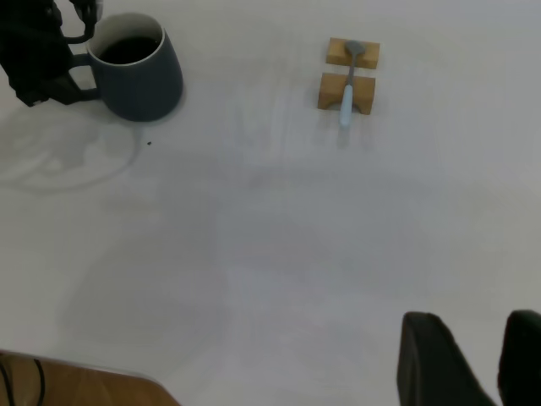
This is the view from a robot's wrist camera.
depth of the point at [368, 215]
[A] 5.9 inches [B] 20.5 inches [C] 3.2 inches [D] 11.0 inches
B

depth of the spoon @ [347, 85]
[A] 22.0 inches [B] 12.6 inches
A

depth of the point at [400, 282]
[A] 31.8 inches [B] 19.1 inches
B

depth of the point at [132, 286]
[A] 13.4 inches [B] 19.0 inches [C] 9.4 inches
B

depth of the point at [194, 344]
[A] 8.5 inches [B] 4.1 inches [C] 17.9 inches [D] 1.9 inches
C

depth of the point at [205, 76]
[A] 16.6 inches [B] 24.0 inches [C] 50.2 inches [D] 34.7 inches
B

